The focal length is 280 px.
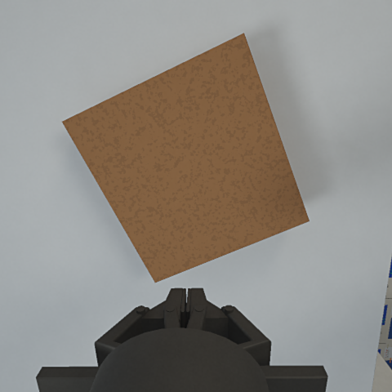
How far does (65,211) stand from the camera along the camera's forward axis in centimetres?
28.9

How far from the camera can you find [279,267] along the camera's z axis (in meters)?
0.312

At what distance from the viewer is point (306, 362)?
355 mm

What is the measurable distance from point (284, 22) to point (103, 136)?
179 millimetres

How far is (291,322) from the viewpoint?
33.6 cm

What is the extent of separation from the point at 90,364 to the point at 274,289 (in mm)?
243

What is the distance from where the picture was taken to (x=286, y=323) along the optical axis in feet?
1.102

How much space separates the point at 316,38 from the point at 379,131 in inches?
4.12

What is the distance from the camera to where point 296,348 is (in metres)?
0.348

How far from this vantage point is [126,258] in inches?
12.07

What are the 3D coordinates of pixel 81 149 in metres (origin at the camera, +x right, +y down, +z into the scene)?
(-0.092, -0.038, 0.231)

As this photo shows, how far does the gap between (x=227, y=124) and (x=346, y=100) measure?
12.1cm

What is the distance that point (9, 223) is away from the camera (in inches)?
11.52

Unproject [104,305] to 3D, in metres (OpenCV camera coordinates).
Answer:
(-0.105, 0.125, 0.325)

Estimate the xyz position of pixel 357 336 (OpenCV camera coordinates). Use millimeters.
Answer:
(196, 170, 343)

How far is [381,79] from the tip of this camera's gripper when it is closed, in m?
0.255

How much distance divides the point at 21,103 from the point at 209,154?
0.177 meters

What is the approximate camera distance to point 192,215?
24.9 centimetres

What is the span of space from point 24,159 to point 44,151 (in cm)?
2.2
